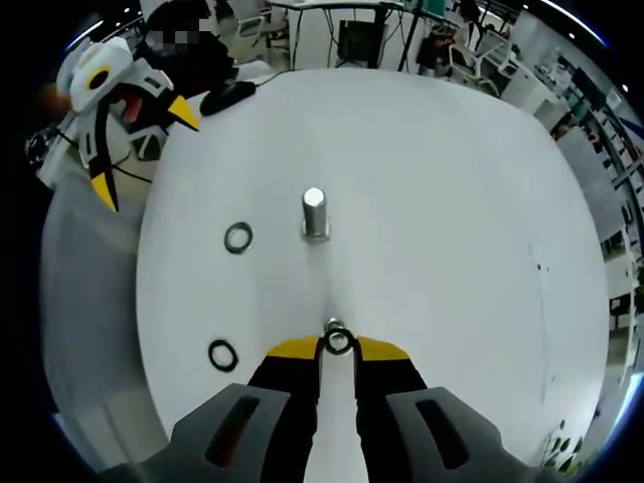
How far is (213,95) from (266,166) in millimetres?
203

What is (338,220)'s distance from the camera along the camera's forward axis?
22.0 centimetres

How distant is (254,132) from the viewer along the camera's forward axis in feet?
0.86

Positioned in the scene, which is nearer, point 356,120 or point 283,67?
point 356,120

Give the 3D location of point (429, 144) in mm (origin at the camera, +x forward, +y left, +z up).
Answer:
(266, -147, 151)

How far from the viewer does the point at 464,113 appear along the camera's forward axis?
308 mm

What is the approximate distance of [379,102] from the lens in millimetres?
294

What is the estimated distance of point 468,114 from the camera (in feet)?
1.01

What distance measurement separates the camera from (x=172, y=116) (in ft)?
0.47

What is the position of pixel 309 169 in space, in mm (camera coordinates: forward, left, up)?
(241, 24, 91)

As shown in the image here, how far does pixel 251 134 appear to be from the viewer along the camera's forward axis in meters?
0.26

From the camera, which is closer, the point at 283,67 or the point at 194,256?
the point at 194,256

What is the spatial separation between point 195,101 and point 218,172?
0.25 meters

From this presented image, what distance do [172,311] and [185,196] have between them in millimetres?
145

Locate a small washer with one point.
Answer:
[339, 341]

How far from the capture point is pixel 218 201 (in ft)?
0.74

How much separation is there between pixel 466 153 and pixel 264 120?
1.048 ft

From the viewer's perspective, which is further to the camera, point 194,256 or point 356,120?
point 356,120
